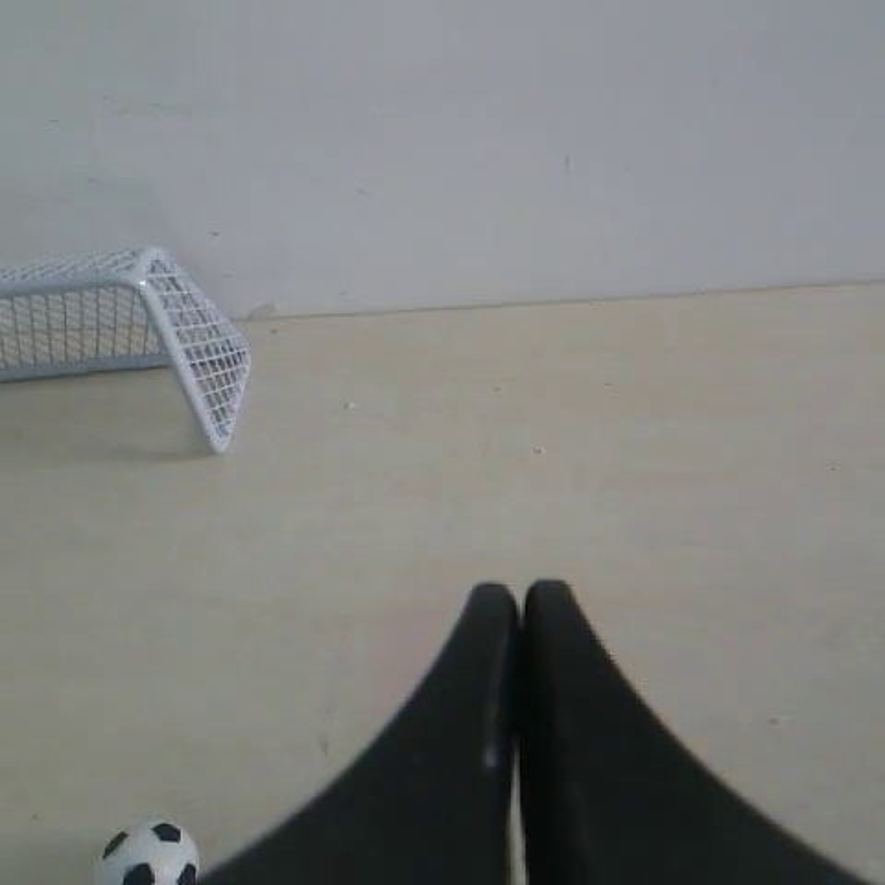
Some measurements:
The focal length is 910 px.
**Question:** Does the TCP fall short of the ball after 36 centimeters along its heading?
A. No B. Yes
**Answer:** A. No

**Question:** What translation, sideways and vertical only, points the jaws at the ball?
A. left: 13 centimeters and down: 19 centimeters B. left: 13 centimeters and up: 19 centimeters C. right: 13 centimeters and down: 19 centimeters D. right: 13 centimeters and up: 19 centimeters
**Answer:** A. left: 13 centimeters and down: 19 centimeters

